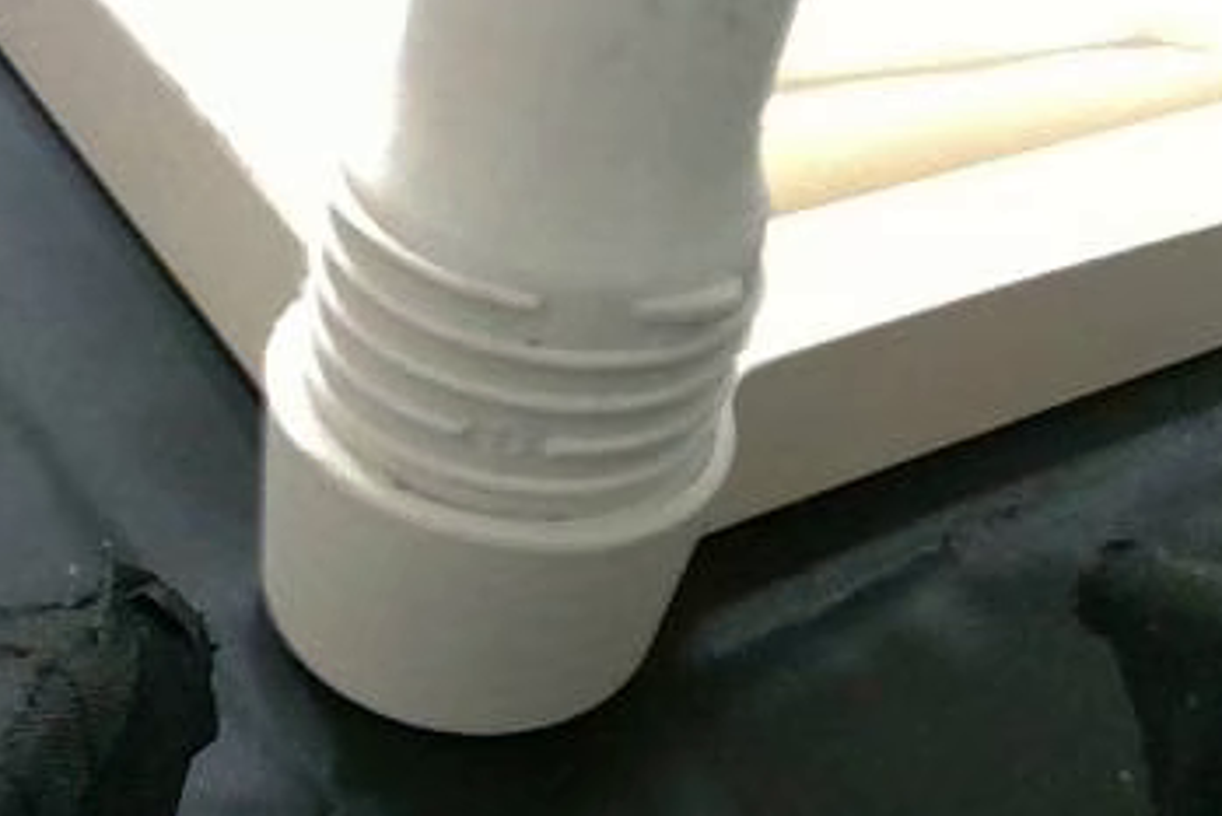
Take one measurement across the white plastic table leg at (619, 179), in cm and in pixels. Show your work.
Actual size ≈ 3.5 cm
Opposite edges: (390, 130), (766, 212)
Size in pixels = √((766 - 390)² + (212 - 130)²) = 385 px
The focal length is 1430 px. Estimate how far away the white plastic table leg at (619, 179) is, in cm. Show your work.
Depth = focal length · actual size / size in pixels = 1430 · 3.5 / 385 = 13.0 cm
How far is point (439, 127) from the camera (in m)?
0.12
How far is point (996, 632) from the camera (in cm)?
21.2
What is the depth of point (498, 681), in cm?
16.7
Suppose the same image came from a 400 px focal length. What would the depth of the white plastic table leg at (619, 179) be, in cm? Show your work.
Depth = focal length · actual size / size in pixels = 400 · 3.5 / 385 = 3.6 cm
